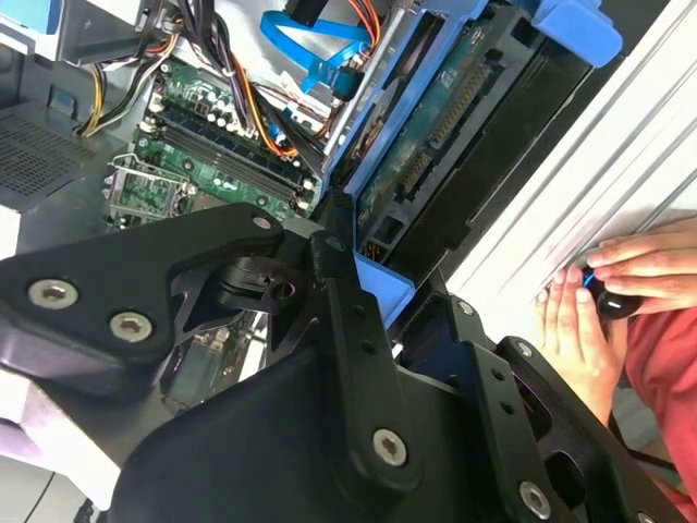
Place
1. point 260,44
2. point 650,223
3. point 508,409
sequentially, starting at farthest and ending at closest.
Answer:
point 650,223 > point 260,44 > point 508,409

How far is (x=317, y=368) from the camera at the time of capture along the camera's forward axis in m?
0.079

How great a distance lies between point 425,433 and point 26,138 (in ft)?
1.294

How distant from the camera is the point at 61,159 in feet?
1.110

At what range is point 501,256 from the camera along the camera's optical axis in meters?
0.464

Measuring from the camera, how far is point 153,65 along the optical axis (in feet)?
1.152

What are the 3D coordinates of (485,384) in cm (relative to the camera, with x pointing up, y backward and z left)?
(-2.5, -8.7, -2.8)

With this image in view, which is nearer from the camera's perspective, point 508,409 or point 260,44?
point 508,409

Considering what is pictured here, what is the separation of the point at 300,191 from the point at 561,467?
1.103 ft

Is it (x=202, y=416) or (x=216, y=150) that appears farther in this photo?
(x=216, y=150)

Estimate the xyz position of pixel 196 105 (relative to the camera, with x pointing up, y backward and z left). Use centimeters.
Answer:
(13.2, -36.7, 12.8)

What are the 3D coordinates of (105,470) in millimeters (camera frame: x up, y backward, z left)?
(-29, -59, 33)

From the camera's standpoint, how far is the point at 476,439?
77 millimetres

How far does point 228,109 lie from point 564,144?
1.008 feet

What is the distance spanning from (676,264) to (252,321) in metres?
0.426

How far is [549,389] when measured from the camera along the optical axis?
0.340 ft

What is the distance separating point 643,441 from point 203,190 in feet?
7.217

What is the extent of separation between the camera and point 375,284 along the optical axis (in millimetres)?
122

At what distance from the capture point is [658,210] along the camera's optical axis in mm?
431

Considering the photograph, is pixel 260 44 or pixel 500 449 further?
pixel 260 44

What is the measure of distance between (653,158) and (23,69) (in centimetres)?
57.7

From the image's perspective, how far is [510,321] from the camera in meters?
0.511

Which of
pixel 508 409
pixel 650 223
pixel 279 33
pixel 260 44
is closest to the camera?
pixel 508 409
